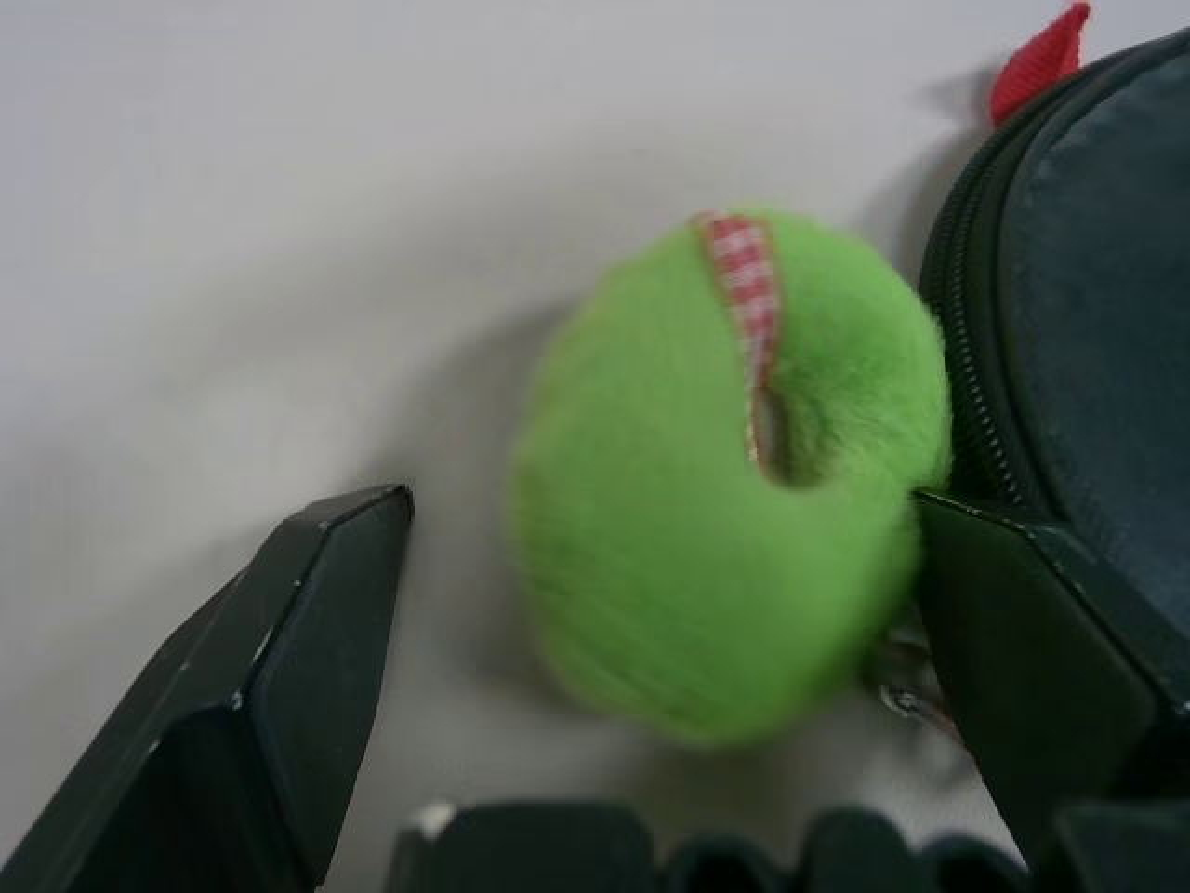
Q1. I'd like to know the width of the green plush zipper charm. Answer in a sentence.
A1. A grasp on the green plush zipper charm requires a jaw opening of about 53 millimeters.

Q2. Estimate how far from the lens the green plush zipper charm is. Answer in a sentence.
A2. The z-distance from the camera to the green plush zipper charm is 80 millimeters.

